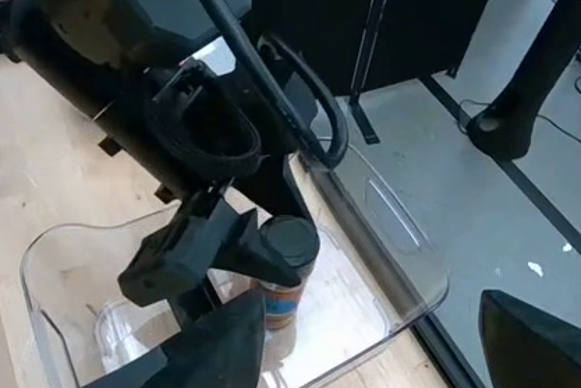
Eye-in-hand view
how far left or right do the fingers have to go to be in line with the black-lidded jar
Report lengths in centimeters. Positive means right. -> -4.0
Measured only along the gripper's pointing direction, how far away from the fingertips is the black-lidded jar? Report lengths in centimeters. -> 19.8
